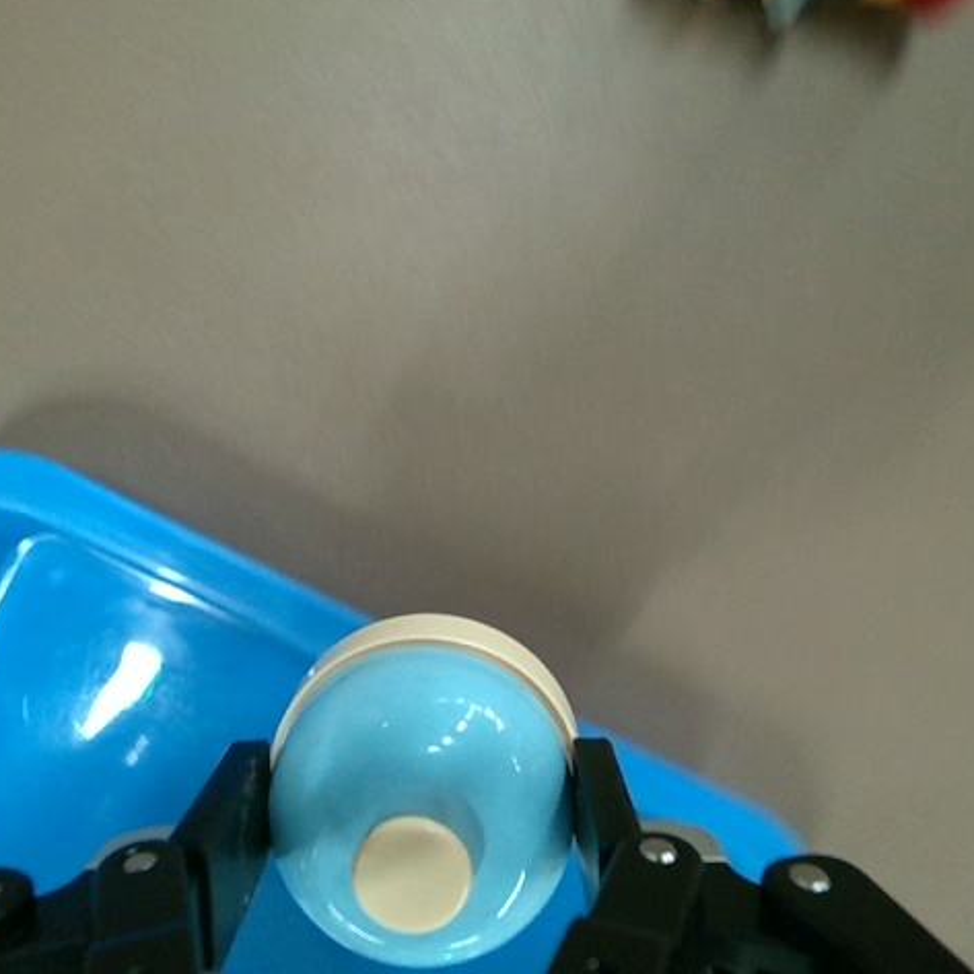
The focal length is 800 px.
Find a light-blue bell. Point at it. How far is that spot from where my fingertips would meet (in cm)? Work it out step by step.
Where the fingertips would meet: pixel (419, 773), depth ~ 16.4 cm
Light-blue bell: pixel (423, 779), depth ~ 13.0 cm
Ahead = object depth - fingertip depth = 13.0 - 16.4 = -3.4 cm
Right of the fingertips ~ 0.3 cm
Down from the fingertips ~ -1.1 cm
Distance = sqrt(ahead**2 + right**2 + down**2) = sqrt((-3.4)**2 + 0.3**2 + (-1.1)**2) = 3.6 cm
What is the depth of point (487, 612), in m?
0.229
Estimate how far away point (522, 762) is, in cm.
13.5
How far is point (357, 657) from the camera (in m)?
0.150
